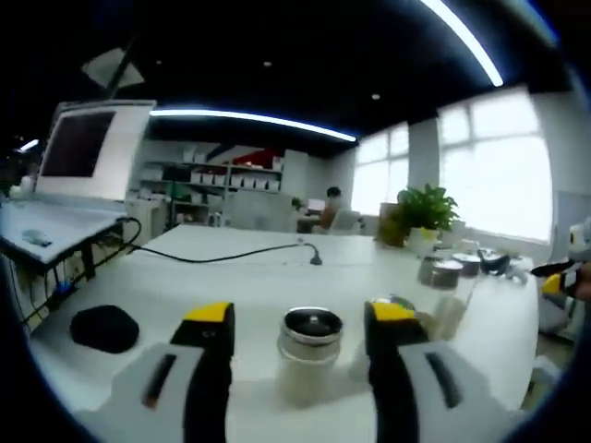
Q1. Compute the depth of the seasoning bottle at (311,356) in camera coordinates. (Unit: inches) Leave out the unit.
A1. 3.9

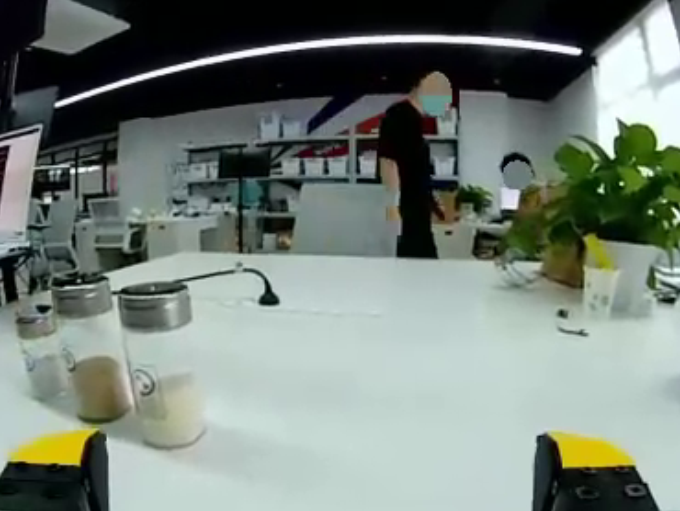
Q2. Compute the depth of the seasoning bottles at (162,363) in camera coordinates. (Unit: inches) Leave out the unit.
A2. 9.5

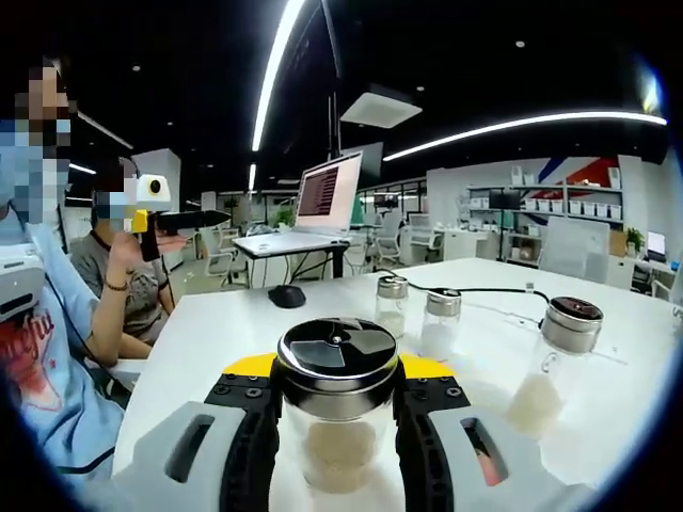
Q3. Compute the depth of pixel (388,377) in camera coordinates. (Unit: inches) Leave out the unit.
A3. 3.0

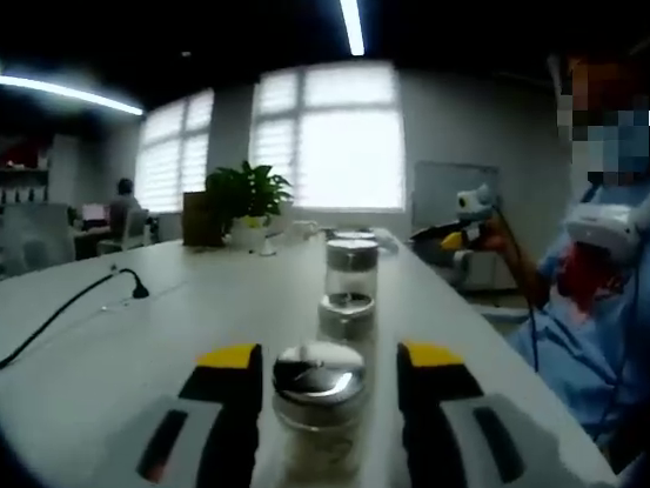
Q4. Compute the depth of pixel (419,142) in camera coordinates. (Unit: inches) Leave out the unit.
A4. 88.3

